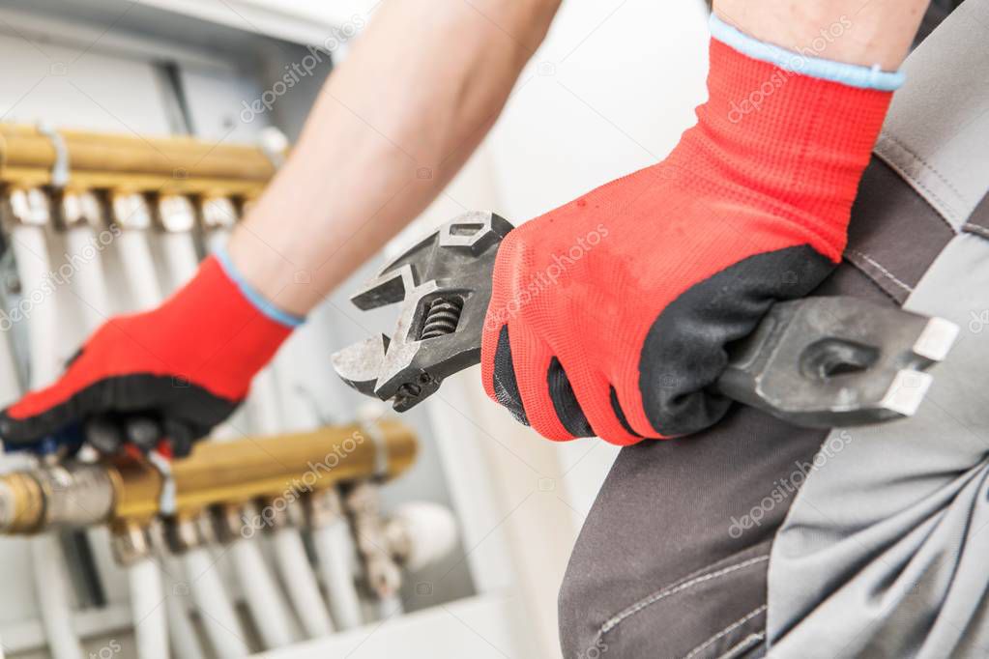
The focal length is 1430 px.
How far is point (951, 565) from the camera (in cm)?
59.2
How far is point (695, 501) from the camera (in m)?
0.638
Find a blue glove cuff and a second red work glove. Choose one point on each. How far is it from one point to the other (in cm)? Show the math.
Blue glove cuff: pixel (806, 61), depth ~ 60.3 cm
Second red work glove: pixel (678, 259), depth ~ 59.7 cm
Offset in the image plane ~ 10.0 cm
Depth offset = 60.3 - 59.7 = 0.6 cm
Distance = sqrt(offset in the image plane**2 + depth offset**2) = sqrt(10.0**2 + 0.6**2) = 10.0 cm
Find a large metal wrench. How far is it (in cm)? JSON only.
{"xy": [763, 365], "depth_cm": 58.1}
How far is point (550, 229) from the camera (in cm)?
65.4
